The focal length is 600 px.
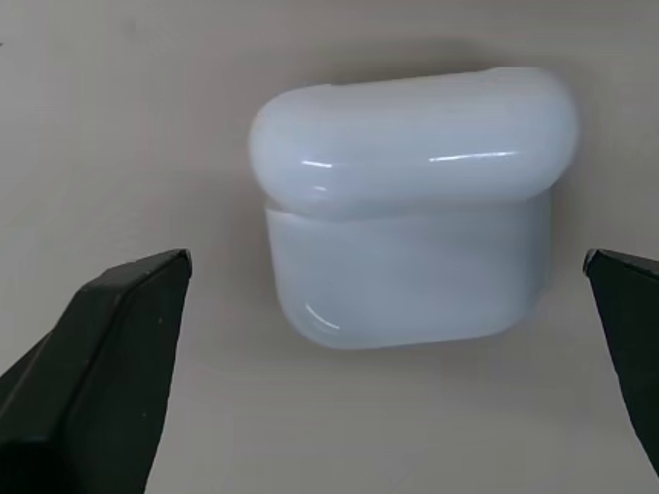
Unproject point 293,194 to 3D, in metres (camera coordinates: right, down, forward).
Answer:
(-0.006, -0.008, 0.093)

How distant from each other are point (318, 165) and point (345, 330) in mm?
31

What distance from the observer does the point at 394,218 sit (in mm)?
96

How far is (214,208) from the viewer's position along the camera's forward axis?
0.368 feet

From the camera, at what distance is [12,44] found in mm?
106

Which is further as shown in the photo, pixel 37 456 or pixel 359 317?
pixel 359 317

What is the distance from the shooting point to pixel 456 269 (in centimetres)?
10.1

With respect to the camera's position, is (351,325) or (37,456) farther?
(351,325)

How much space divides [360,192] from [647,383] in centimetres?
4.8

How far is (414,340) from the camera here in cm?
10.5

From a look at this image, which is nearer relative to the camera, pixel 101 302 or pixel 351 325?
pixel 101 302

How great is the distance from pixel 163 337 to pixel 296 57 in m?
0.053

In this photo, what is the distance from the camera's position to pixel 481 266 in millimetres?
101

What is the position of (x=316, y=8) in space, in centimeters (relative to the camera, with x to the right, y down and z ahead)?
(-0.2, -4.1, 10.2)

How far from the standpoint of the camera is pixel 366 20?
0.103m

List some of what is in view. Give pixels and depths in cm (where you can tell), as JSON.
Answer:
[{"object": "white case", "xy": [412, 200], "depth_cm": 9.2}, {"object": "bare table", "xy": [25, 54]}]

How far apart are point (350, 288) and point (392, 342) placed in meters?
0.013

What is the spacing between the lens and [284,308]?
107 mm
